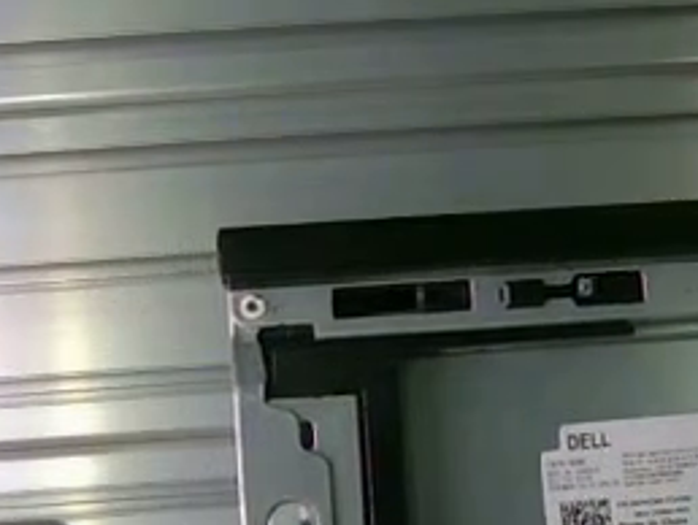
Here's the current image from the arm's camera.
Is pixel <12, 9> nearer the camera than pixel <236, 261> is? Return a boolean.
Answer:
False
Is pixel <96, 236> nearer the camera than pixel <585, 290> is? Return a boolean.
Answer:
False
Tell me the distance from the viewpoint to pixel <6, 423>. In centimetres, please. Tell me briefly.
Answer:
Close to 36.3cm.
